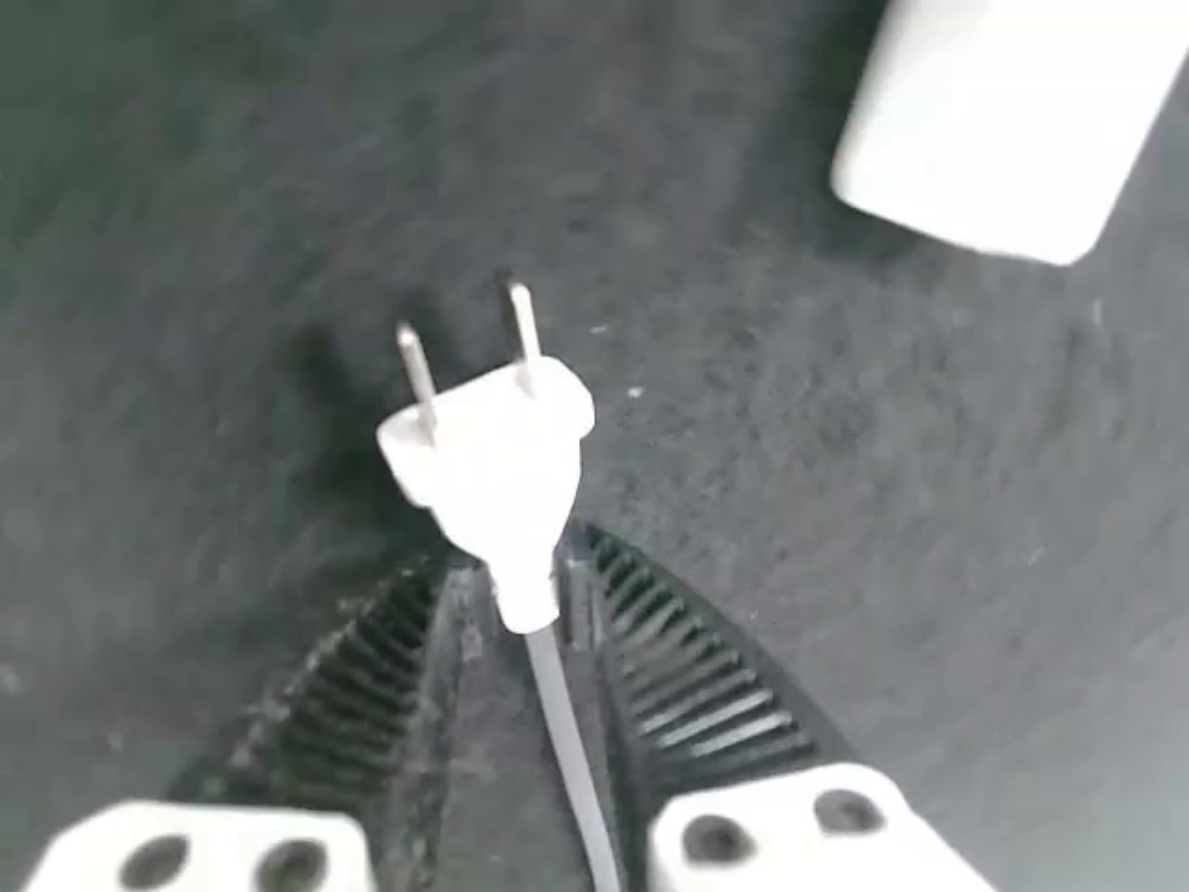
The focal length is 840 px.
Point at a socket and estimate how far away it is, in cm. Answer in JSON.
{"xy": [996, 112], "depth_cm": 10.1}
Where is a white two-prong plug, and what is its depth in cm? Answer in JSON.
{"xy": [495, 446], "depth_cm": 10.2}
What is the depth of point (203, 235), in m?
0.084
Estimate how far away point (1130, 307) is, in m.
0.161
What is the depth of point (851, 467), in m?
0.146
